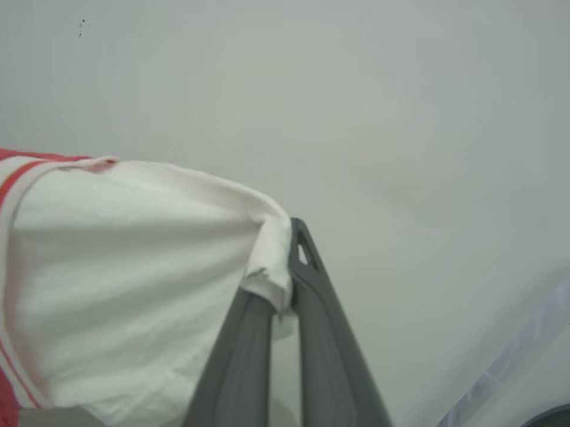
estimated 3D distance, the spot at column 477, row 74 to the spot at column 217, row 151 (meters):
0.484
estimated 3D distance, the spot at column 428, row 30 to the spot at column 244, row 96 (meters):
0.344
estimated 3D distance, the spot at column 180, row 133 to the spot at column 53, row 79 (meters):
0.246
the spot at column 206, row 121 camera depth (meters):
0.556
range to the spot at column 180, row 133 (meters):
0.557
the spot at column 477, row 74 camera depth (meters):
0.484
